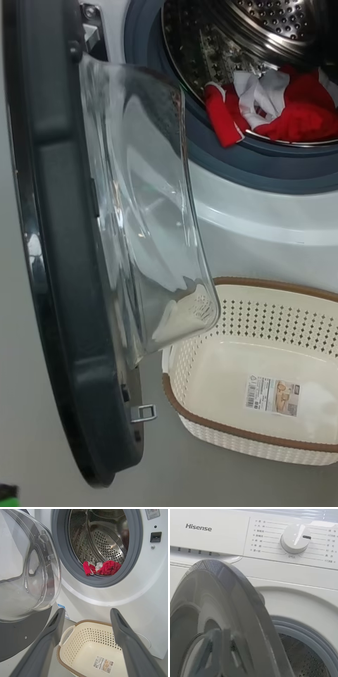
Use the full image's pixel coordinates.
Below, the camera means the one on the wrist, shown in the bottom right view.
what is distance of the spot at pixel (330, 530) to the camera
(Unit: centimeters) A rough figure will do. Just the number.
48
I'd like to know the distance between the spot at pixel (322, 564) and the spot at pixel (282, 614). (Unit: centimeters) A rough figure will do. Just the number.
11
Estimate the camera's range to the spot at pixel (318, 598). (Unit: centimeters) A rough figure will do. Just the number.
46
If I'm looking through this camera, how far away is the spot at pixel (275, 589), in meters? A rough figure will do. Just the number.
0.46
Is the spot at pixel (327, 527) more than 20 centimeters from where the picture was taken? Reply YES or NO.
YES
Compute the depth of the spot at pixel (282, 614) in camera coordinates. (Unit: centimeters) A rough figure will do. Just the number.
46
